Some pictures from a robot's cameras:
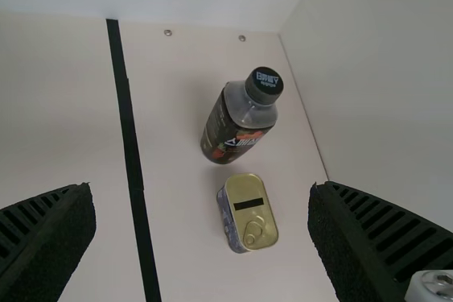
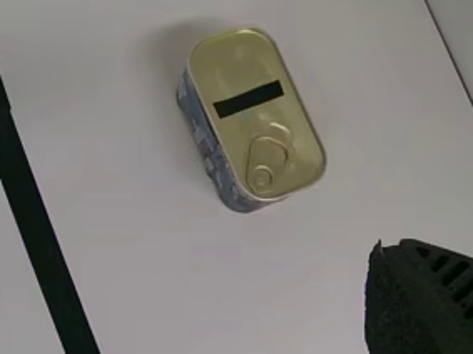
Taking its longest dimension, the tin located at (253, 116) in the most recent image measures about 102 millimetres.
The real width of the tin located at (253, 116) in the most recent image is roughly 66 millimetres.
